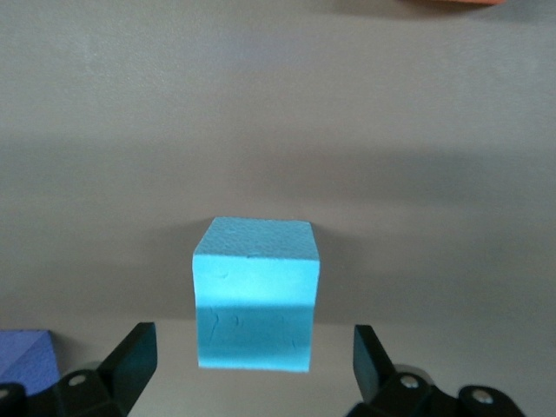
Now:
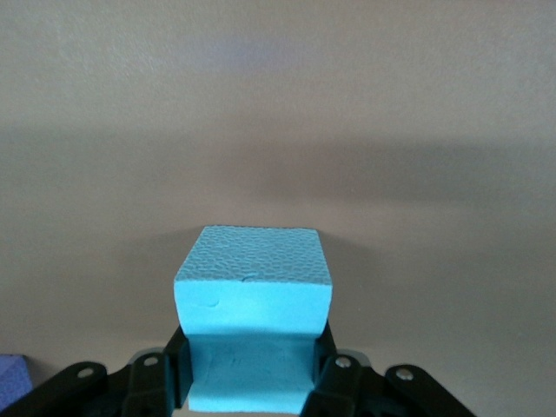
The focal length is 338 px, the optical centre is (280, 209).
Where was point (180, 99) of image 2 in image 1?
[186, 106]
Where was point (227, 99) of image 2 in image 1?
[226, 106]
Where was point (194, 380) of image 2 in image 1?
[202, 340]
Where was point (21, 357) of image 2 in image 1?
[46, 332]
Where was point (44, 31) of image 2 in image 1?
[74, 51]
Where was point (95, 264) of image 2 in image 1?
[112, 249]
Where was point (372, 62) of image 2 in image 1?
[347, 74]
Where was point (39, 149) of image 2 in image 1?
[67, 149]
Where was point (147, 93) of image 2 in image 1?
[158, 101]
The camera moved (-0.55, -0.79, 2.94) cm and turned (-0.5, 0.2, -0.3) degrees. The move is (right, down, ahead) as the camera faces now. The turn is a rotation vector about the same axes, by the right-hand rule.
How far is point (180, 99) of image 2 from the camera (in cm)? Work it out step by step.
Same point in image 1: (186, 106)
Lens distortion: small
With the camera's turn undone = (186, 106) rotated by (0.5, -0.2, 0.3) degrees = (185, 102)
Disparity in x = 185 - 180 = 5 px, too small to triangulate
Depth by eye ≈ 16.2 cm
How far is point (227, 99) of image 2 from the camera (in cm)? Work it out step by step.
Same point in image 1: (226, 106)
Lens distortion: small
With the camera's turn undone = (226, 106) rotated by (0.5, -0.2, 0.3) degrees = (225, 102)
Disparity in y = 102 - 99 = 3 px, too small to triangulate
Depth by eye ≈ 16.1 cm
